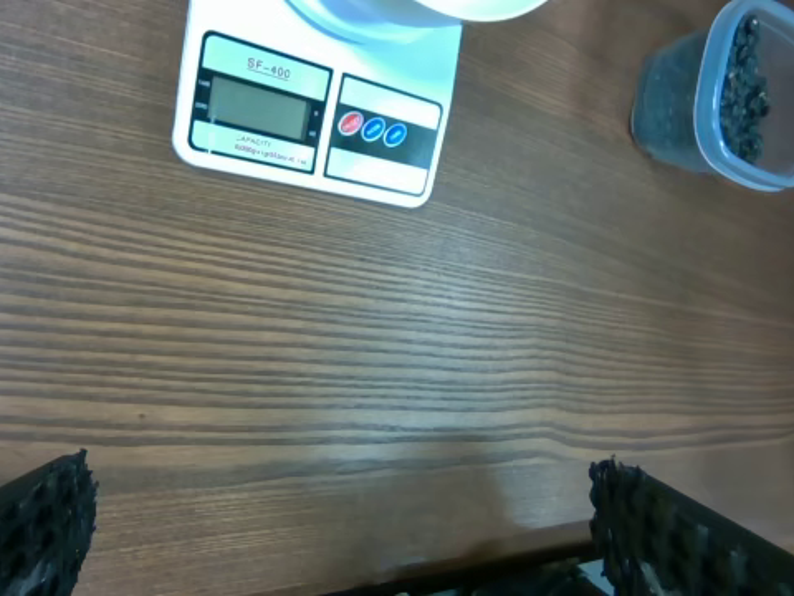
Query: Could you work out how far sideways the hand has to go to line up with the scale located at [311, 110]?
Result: The horizontal offset in the image from the tool tip to the scale located at [311, 110] is 2.2 cm left.
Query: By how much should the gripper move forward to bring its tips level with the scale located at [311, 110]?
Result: The scale located at [311, 110] lies ahead of the gripper tips, along the gripper axis, by 22.4 cm.
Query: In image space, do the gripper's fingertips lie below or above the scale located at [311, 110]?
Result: In the picture, the gripper's fingertips are below the scale located at [311, 110].
